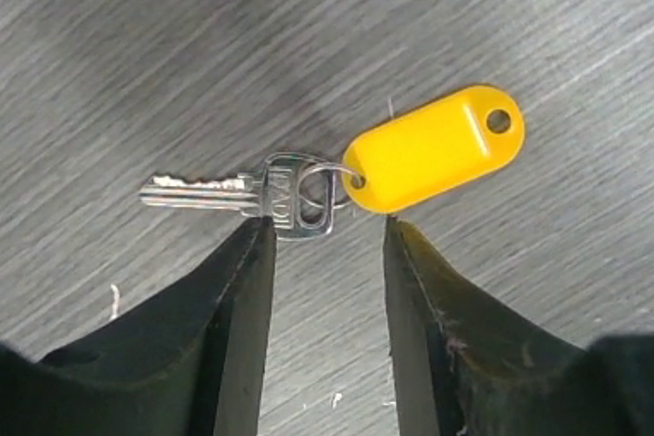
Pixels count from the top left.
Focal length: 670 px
If a spotlight crossed the photo starting at the right edge, would it light the yellow-tagged key at x=467, y=134 after or before lighting the centre?
Answer:
before
A gripper sweeps horizontally across the image from the right edge to the left edge. Which does it pass first, the yellow-tagged key at x=467, y=134 or the silver key at x=268, y=190?
Answer:
the yellow-tagged key
